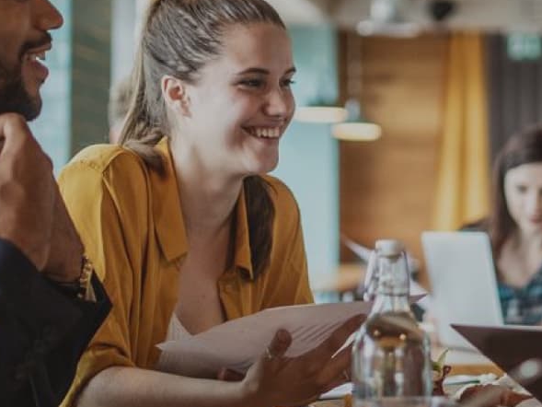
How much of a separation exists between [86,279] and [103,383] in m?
0.27

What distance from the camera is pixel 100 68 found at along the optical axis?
251 inches

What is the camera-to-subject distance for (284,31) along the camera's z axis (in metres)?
2.87

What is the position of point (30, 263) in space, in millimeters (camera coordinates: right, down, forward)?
(-285, 72, 1749)

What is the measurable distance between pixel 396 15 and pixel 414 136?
129 inches

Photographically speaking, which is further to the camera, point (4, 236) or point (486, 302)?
point (486, 302)

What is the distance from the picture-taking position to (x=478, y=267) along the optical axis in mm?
4483

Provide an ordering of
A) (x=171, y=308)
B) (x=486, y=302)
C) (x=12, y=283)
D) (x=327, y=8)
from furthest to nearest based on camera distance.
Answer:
(x=327, y=8) → (x=486, y=302) → (x=171, y=308) → (x=12, y=283)

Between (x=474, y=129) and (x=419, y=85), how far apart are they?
758mm

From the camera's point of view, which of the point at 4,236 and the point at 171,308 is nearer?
the point at 4,236

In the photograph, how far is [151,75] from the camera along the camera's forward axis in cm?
287

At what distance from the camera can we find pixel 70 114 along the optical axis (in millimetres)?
5963

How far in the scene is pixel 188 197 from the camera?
8.97 ft

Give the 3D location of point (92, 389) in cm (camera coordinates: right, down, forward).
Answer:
(-28, 29, 230)

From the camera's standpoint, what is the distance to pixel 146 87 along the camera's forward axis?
2886 millimetres

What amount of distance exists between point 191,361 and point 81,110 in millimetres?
3943

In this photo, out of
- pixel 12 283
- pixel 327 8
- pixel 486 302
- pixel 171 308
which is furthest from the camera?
pixel 327 8

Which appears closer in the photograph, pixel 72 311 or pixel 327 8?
pixel 72 311

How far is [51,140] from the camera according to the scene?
19.6 ft

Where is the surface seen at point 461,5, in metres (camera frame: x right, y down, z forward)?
(1.84, -1.92, 13.54)

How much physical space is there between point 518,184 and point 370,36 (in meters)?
8.78

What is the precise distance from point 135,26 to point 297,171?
318 cm

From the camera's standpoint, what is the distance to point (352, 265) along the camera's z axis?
1417 centimetres
